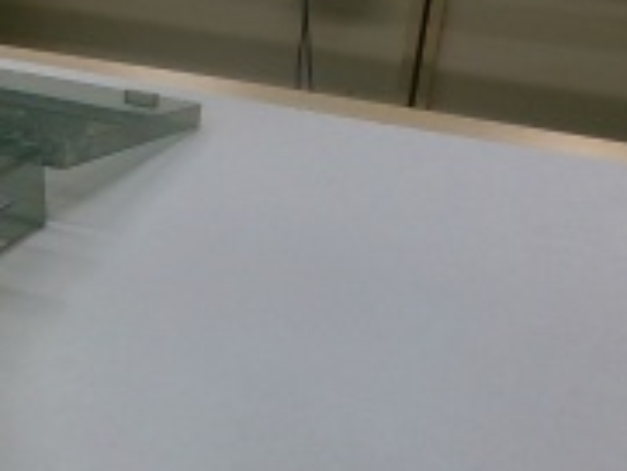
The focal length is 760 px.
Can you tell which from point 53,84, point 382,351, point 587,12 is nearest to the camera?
point 382,351

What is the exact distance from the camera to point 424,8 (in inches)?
60.35

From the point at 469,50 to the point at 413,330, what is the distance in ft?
4.517

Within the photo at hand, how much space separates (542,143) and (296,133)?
7.01 inches

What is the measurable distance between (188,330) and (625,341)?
0.145m

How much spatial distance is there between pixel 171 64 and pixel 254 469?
62.01 inches

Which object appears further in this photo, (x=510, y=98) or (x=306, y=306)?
(x=510, y=98)

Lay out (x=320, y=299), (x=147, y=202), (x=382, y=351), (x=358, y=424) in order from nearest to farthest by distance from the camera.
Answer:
(x=358, y=424) → (x=382, y=351) → (x=320, y=299) → (x=147, y=202)

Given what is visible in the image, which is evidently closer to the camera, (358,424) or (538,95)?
(358,424)

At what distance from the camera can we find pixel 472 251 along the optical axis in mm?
310

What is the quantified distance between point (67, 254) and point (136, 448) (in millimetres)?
110

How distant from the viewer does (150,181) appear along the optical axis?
1.132 feet

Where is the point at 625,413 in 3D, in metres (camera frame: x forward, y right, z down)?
(0.227, 0.089, 0.052)

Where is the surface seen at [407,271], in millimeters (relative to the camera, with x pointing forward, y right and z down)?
(291, 34, 14)

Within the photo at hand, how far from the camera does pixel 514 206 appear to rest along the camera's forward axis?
1.156ft

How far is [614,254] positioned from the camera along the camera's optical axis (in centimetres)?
31.9

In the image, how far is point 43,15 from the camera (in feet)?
5.539

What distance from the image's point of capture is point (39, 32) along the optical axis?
67.12 inches

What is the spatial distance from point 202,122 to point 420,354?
0.736ft

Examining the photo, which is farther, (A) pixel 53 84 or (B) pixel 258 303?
(A) pixel 53 84

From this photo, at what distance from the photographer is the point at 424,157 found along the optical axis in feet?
1.301

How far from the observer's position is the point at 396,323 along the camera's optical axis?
25.8 centimetres

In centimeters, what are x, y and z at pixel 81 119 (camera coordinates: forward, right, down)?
(40.3, -12.6, -6.3)
